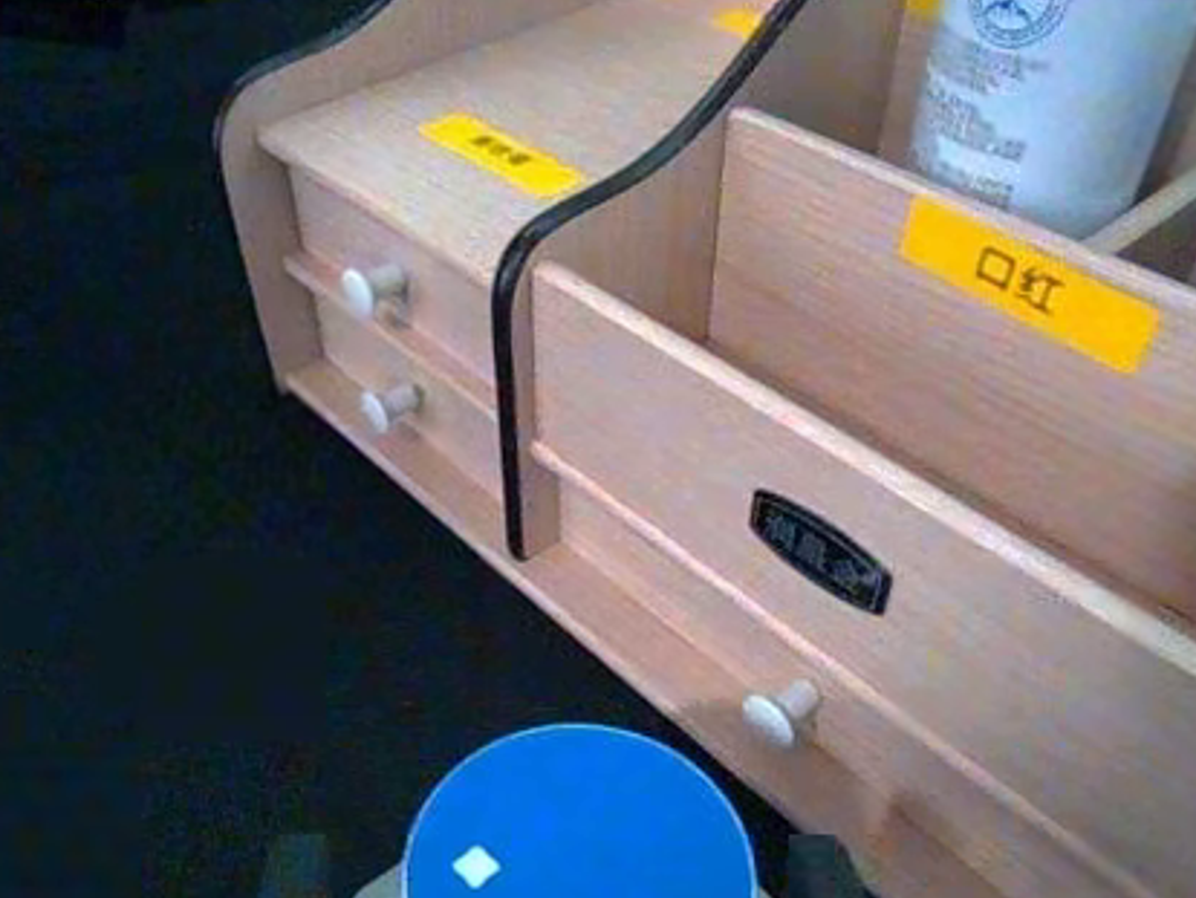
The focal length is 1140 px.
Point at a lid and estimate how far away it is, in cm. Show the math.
Pixel: (579, 873)
Endpoints: (405, 887), (755, 887)
Apparent size = 755 - 405 = 350 px
True size ≈ 5.2 cm
Distance from the camera = focal length · true size / apparent size = 1140 · 5.2 / 350 = 16.9 cm
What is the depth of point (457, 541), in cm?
30.2
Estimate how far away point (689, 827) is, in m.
0.176
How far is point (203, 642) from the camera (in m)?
0.281
